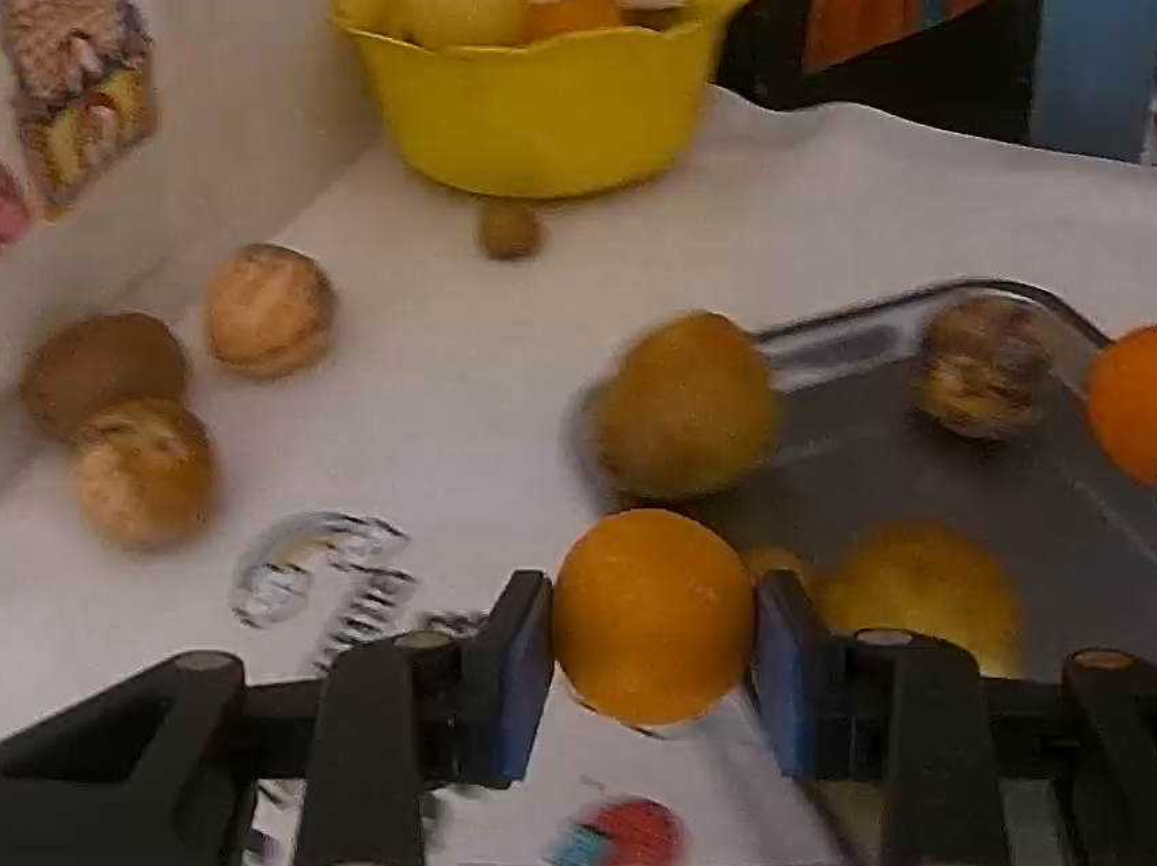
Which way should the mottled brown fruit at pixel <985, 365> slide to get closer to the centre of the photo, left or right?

left

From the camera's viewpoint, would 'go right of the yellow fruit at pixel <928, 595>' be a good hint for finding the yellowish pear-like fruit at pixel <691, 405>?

no

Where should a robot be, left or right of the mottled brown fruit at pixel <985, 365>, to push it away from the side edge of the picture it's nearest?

right

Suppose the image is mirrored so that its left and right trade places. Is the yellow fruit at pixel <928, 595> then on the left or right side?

left

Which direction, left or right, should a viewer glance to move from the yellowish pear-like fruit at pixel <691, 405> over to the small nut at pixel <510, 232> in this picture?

left

